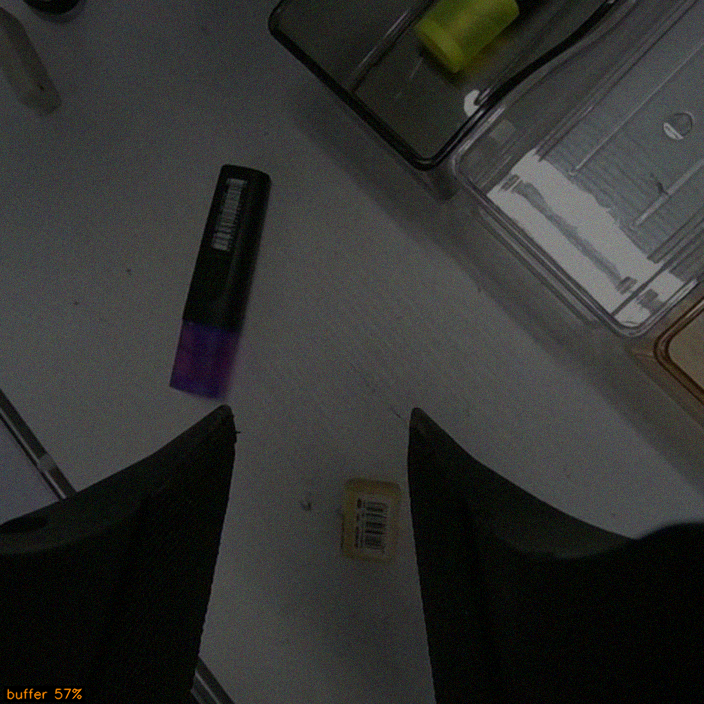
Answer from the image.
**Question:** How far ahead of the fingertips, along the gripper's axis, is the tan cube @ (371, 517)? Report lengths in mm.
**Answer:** 21

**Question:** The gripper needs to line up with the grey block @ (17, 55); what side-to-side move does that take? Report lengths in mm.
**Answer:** 155 to the left

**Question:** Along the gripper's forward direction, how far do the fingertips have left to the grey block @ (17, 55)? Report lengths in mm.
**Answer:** 208

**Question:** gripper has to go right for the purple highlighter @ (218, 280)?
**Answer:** No

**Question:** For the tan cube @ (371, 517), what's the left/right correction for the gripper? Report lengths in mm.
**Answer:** 18 to the right

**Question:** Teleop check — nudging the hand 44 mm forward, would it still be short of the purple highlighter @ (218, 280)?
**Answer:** Yes

